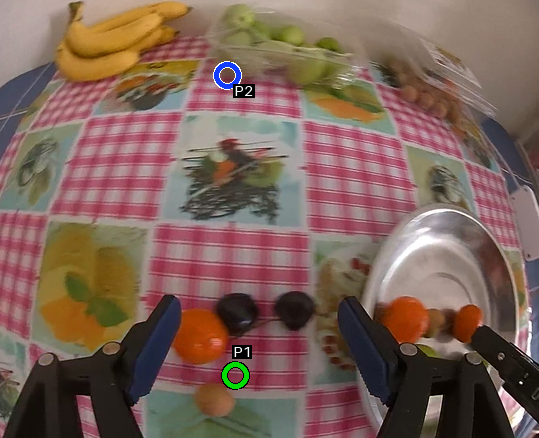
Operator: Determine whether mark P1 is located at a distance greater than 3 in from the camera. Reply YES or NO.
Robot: YES
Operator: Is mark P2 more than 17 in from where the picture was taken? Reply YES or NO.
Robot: NO
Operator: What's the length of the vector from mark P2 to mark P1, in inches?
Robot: 12.5 in or so.
